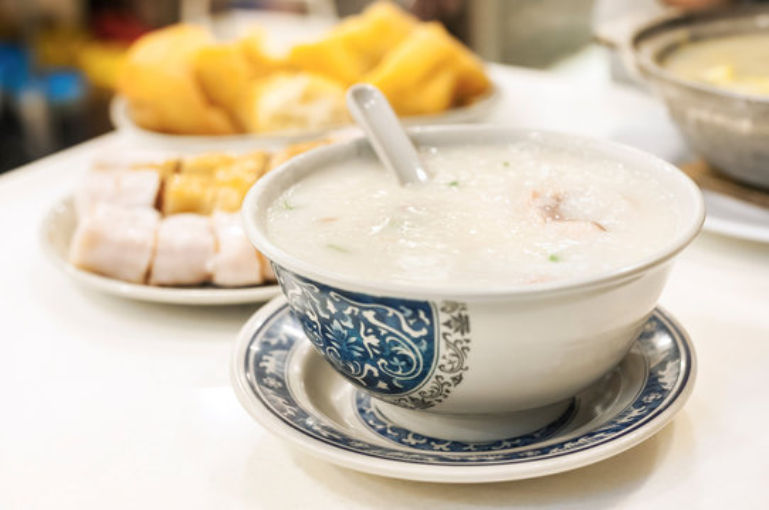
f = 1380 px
Find the distance between the ceramic bowl of congee @ 473,269 and the camera. A rough figure will do. -> 0.46m, roughly.
Say the depth of the plate of fried food @ 166,230. A rough figure will do. -> Depth: 0.61m.
Judging by the image, how wide do you think the ceramic bowl of congee @ 473,269 is? A rough figure will do. -> Roughly 0.14m.
how far is it the blue and white saucer @ 412,455 to the ceramic spoon @ 385,133
A rough figure will do. -> Around 0.14m, point to point.
